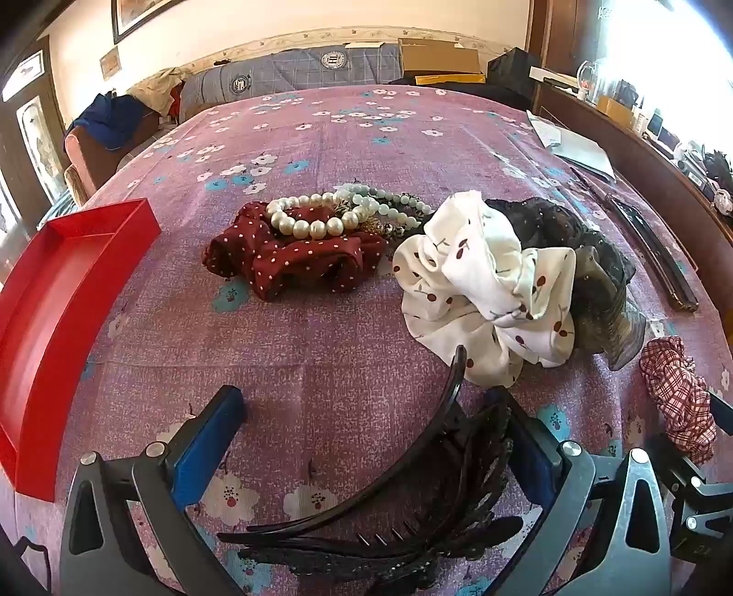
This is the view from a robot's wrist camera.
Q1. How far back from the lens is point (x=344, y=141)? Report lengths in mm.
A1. 271 millimeters

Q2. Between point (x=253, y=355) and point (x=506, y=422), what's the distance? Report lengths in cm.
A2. 11.1 centimeters

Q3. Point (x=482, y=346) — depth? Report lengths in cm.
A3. 10.9 centimeters

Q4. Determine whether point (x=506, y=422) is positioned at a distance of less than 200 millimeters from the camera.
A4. Yes

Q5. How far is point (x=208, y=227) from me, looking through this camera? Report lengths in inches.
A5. 7.2 inches

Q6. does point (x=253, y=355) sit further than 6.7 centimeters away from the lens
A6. Yes

